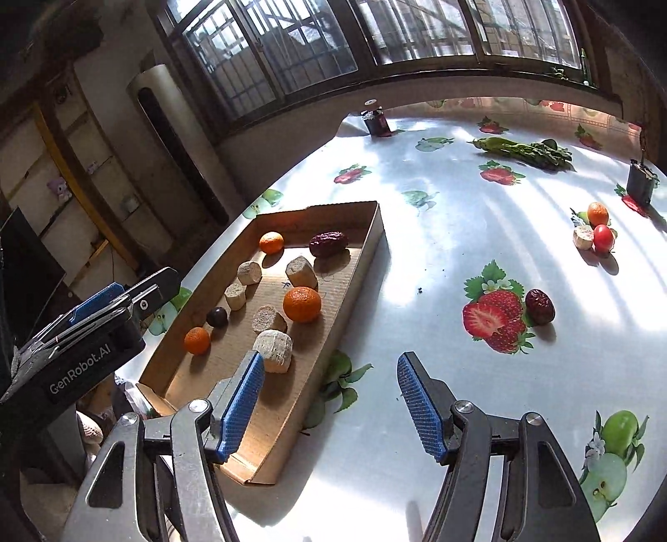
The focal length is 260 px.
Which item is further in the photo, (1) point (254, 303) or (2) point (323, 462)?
(1) point (254, 303)

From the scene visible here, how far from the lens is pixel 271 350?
0.197m

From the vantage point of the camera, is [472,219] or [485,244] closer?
[485,244]

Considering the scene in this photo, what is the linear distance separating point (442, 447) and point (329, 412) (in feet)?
0.432

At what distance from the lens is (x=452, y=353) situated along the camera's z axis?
0.174m

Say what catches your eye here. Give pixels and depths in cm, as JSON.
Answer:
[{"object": "table", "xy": [459, 234], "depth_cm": 25.0}]

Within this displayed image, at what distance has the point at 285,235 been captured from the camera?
1.194 feet

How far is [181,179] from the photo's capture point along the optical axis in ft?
5.212

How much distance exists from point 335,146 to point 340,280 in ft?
1.556

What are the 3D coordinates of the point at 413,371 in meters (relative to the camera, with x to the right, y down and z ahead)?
(0.035, 0.035, 0.099)

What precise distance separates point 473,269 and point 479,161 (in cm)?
25.8

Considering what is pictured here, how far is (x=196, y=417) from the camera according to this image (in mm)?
69

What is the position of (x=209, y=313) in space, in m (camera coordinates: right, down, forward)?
(-0.142, 0.030, 0.279)

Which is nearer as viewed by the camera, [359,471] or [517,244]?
[359,471]

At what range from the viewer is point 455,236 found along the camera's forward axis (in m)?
0.250

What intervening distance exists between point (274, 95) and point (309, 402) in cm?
191.4

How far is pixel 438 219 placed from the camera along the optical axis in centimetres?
27.7

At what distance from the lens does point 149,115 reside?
115.1cm
